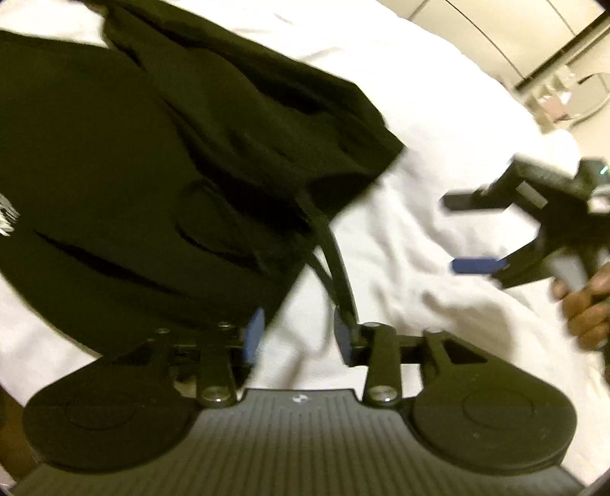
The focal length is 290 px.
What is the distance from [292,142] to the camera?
239mm

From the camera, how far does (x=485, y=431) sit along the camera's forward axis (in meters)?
0.041

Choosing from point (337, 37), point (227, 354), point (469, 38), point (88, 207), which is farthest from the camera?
point (469, 38)

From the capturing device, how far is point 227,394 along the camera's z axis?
0.062 m

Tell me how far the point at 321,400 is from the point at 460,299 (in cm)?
35.2

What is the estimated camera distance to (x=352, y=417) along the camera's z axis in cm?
5.4

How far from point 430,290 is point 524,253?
0.494 ft

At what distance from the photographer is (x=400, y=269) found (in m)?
0.338

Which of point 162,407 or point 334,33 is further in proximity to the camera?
point 334,33

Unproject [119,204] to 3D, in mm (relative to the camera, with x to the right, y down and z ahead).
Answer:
(-144, -34, 194)

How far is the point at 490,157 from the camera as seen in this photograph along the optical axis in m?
0.419

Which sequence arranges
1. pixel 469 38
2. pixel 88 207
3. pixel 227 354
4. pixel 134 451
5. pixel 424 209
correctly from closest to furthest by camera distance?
pixel 134 451 < pixel 227 354 < pixel 88 207 < pixel 424 209 < pixel 469 38

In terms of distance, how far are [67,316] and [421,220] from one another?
406 millimetres

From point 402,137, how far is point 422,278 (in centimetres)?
19.6

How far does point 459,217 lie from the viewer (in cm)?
36.7

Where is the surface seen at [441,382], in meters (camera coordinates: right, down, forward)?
(0.037, 0.035, 0.061)

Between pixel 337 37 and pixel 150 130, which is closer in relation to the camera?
pixel 150 130

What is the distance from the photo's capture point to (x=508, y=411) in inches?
1.74

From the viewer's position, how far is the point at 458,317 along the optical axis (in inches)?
12.52

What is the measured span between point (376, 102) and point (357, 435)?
1.391 feet

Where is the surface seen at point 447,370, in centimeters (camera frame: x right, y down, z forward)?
(4.2, 3.5, 6.7)

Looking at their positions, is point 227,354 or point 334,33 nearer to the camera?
point 227,354

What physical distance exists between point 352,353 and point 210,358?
2.02 inches
